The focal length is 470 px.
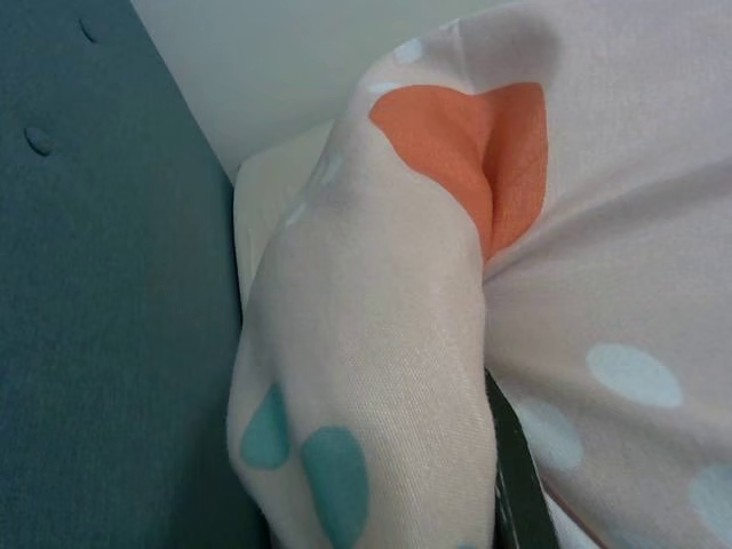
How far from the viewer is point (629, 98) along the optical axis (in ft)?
0.362

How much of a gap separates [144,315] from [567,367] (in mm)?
350

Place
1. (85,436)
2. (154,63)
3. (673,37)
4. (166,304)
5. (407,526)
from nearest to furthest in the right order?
(407,526), (673,37), (85,436), (166,304), (154,63)

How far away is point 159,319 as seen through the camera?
38.1 cm

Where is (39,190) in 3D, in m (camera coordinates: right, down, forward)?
(-0.211, -0.052, 0.294)

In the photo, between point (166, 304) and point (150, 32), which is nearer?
point (166, 304)

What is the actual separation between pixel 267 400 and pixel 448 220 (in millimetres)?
45

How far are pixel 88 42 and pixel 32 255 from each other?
257mm

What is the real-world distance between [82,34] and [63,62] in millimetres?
67

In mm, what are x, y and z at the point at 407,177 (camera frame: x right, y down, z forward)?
(7, -18, 90)

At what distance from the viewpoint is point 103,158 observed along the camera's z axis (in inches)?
14.93

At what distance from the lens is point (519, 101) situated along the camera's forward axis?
0.374 feet

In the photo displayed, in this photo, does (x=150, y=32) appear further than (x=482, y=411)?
Yes

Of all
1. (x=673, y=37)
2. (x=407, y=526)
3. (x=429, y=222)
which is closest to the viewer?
(x=407, y=526)

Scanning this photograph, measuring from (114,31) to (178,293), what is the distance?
0.970 feet

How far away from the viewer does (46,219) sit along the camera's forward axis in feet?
0.960

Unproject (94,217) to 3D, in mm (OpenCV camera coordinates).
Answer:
(-203, -39, 340)

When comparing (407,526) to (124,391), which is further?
(124,391)

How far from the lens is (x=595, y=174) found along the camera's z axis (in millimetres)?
104

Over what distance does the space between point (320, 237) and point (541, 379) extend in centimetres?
4.9

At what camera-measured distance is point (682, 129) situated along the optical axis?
0.106m

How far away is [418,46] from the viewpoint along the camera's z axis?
0.122m

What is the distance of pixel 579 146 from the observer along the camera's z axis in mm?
107
